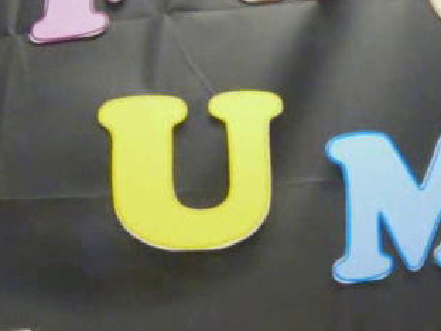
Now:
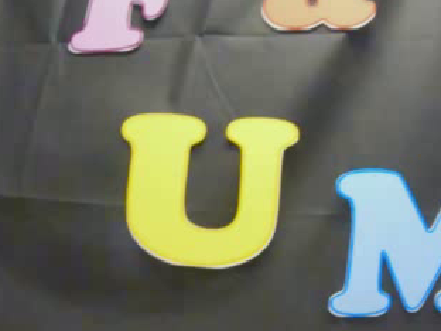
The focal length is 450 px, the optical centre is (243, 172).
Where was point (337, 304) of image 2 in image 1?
[341, 271]
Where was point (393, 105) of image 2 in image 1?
[370, 68]
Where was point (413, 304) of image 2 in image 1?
[414, 263]
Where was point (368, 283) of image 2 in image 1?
[368, 246]
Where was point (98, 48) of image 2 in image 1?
[62, 36]
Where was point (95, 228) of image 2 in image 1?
[81, 222]
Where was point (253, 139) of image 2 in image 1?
[237, 113]
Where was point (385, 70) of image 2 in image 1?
[358, 34]
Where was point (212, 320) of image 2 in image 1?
[218, 302]
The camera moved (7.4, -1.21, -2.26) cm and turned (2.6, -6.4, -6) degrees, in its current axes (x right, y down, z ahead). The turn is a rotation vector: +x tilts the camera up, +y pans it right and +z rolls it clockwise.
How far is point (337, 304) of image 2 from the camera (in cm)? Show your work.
In image 1: (341, 271)
Lens distortion: too large to triangulate
Depth by eye: about 81.8 cm
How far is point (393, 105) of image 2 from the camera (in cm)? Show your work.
In image 1: (370, 68)
Lens distortion: too large to triangulate
Depth by eye: about 87.8 cm
